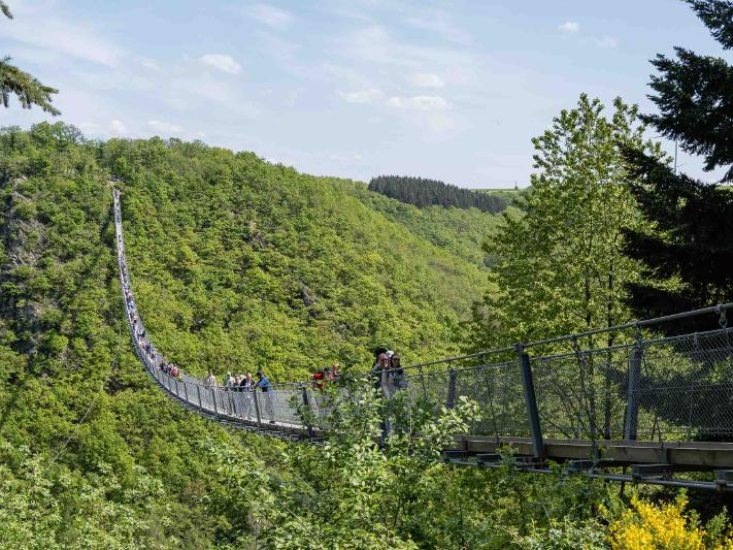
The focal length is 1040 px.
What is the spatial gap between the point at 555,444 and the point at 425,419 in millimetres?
1092

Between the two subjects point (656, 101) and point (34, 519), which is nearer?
point (656, 101)

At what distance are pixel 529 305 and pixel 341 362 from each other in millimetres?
12321

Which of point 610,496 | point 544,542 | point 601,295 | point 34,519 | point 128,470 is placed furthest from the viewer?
point 128,470

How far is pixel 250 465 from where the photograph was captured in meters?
9.08

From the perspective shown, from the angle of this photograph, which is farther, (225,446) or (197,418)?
(197,418)

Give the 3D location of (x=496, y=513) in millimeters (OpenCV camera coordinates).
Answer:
(1846, 3384, 14718)

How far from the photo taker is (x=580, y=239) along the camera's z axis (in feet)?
67.4

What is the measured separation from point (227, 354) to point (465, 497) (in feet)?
227

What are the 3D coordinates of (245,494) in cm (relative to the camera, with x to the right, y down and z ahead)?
(-102, 186, 880)

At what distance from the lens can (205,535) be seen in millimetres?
52631

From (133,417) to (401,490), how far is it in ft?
202

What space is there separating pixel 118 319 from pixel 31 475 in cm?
5480

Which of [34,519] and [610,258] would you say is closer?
[610,258]

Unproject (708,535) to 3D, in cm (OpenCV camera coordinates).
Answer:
(343, 260, 1036)

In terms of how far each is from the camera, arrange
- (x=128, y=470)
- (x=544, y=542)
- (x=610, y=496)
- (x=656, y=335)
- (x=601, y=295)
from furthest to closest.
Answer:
(x=128, y=470), (x=601, y=295), (x=656, y=335), (x=610, y=496), (x=544, y=542)

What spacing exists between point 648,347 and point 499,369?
188 cm

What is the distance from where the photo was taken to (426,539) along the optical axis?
9.10m

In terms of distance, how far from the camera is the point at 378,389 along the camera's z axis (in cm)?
839

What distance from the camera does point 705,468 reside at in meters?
6.97

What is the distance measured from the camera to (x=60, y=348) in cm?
7472

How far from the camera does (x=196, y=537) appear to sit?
52.4 m

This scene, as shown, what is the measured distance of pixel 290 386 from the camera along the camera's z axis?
59.3 feet
